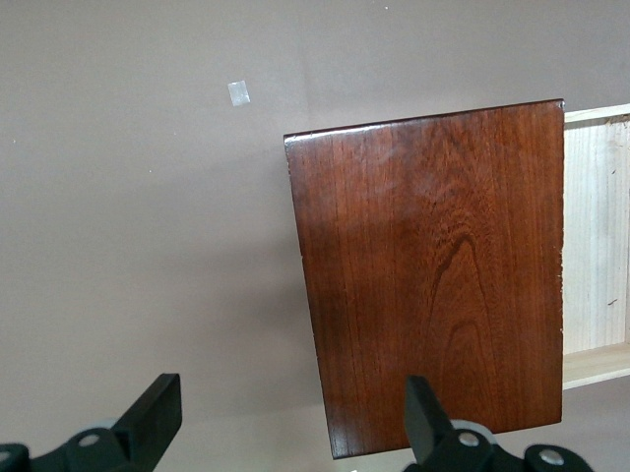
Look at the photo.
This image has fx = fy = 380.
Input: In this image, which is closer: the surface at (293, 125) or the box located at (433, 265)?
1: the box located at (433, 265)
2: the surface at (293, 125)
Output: 1
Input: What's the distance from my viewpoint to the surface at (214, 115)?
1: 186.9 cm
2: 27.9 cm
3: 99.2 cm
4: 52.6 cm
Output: 4
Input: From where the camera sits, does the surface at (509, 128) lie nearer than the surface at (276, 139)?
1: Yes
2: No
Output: 1
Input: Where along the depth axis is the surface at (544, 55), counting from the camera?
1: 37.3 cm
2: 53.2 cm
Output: 2
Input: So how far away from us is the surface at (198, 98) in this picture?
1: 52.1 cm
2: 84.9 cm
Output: 1
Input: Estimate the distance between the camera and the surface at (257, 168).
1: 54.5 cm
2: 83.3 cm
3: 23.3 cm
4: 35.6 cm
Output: 1
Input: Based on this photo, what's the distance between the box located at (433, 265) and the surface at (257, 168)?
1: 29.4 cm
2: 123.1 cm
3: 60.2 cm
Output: 1
